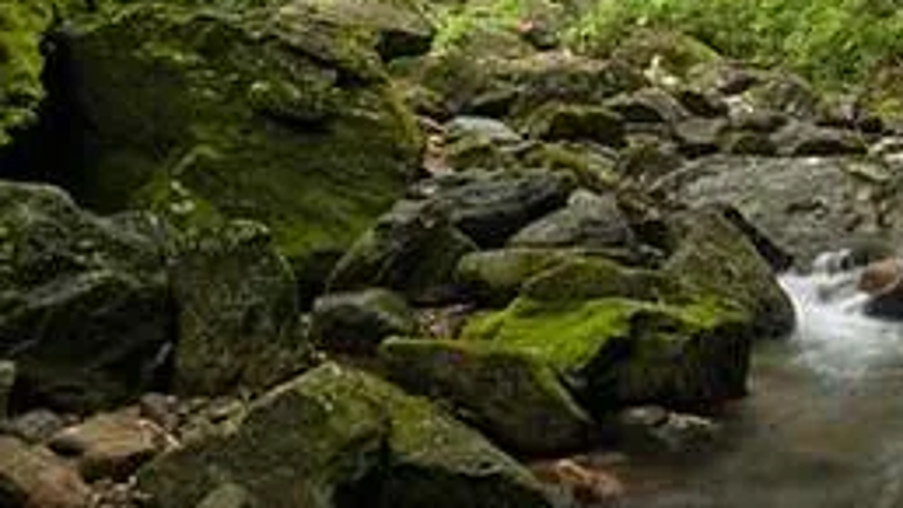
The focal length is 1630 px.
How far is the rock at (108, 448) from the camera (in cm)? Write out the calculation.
Edges: (48, 443), (166, 437)
Real size: about 35.1 cm
Size in pixels = sqrt((166 - 48)^2 + (443 - 437)^2) = 118 px
Distance from the camera = focal length * real size / size in pixels = 1630 * 35.1 / 118 = 484.9 cm
